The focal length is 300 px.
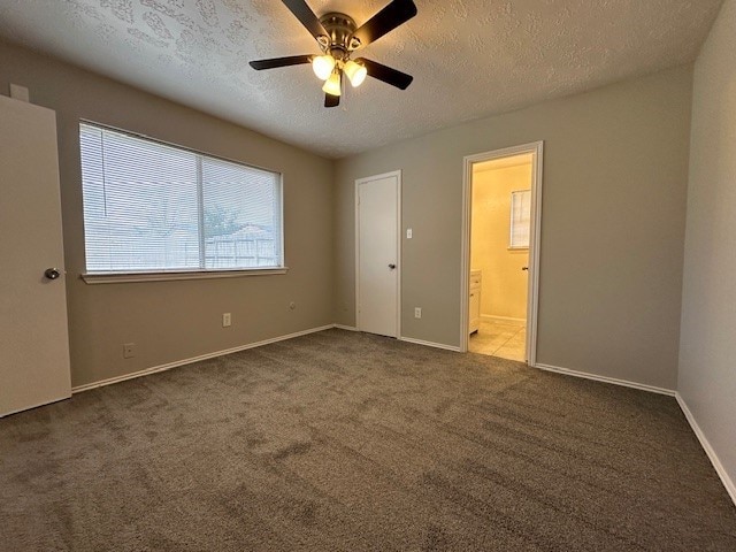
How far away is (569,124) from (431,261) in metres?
1.79

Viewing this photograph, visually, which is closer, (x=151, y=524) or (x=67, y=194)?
(x=151, y=524)

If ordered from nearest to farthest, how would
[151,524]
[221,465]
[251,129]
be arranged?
[151,524] < [221,465] < [251,129]

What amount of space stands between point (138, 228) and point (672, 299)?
4344mm

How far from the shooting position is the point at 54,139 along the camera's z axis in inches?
83.9

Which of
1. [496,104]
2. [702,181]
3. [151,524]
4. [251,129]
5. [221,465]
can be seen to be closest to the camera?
[151,524]

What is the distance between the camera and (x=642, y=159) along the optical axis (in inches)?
92.7

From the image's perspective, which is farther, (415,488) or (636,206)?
(636,206)

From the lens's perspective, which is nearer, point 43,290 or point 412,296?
point 43,290

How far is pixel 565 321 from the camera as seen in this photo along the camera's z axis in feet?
9.04

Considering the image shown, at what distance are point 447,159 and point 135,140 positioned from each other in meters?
2.99

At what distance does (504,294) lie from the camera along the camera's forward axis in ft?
16.4

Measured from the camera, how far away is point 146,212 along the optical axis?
271 cm

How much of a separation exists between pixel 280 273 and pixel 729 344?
12.2 ft

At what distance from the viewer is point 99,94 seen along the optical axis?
2.40 meters

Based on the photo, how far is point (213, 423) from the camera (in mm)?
1930

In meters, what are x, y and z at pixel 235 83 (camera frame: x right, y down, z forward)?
(-1.07, -1.55, 2.45)

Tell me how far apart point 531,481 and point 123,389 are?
2.88 meters

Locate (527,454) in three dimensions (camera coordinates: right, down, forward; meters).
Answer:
(0.85, 0.95, 1.63)

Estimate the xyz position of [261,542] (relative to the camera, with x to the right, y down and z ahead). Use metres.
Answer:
(-0.39, 0.98, 1.12)

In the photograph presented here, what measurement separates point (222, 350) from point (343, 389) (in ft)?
5.32

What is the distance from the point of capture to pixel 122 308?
2574mm

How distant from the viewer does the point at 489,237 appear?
512 cm
